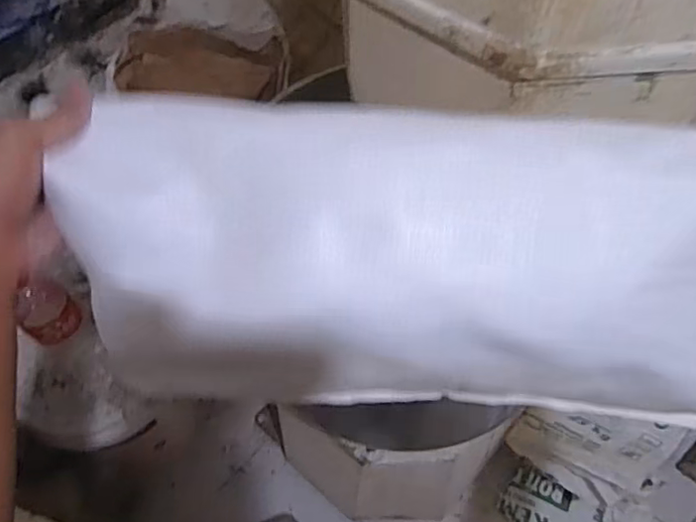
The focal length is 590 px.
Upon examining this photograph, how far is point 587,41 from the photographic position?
1.457 ft

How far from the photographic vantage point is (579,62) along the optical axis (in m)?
0.45

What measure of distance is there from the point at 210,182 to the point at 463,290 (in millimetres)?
152

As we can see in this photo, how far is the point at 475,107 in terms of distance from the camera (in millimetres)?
518

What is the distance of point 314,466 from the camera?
119.5 centimetres

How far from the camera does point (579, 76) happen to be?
18.31 inches

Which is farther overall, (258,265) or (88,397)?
(88,397)

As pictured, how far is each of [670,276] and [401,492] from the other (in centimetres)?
91.3

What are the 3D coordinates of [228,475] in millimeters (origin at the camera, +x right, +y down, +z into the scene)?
(-280, 502, 1304)

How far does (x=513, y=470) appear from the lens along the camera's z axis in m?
1.26

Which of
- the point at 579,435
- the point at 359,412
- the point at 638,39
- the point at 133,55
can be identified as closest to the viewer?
the point at 638,39

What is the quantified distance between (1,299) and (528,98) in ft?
1.31

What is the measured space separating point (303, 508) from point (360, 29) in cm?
104.9

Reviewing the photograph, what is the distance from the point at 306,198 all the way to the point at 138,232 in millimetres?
98

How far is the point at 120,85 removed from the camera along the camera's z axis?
37.86 inches

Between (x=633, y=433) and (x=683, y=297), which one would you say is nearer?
(x=683, y=297)

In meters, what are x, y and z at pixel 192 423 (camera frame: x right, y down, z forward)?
(-0.364, 0.381, 1.316)

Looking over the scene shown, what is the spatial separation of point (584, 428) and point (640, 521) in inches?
9.90

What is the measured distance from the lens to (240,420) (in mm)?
1343

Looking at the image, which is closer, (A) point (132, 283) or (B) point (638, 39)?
(A) point (132, 283)

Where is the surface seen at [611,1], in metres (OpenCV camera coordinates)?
(0.175, -0.171, 0.425)

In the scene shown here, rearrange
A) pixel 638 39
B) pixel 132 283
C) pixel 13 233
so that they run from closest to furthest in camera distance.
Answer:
pixel 13 233, pixel 132 283, pixel 638 39

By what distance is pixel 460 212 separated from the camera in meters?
0.32
